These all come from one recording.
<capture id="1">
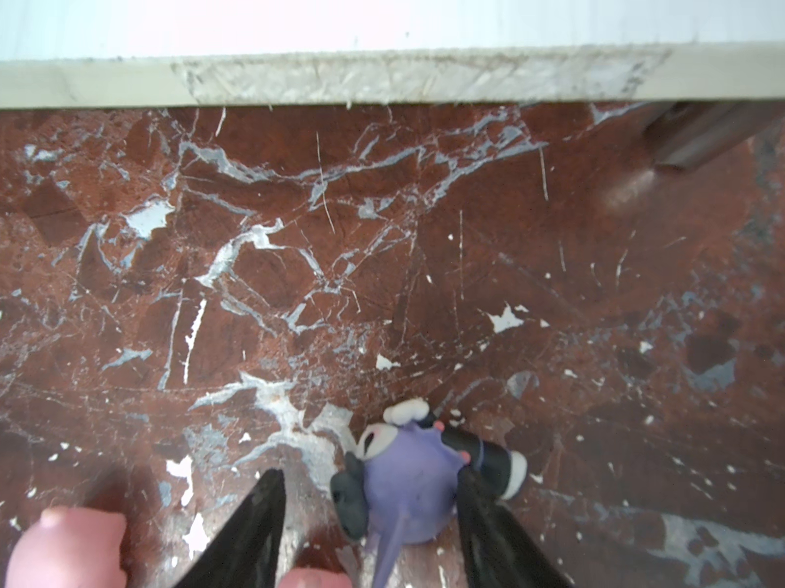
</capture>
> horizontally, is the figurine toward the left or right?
left
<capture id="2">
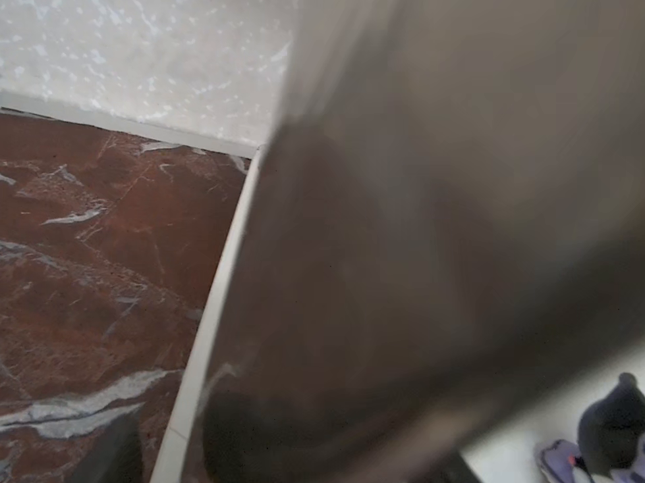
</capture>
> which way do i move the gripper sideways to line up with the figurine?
right
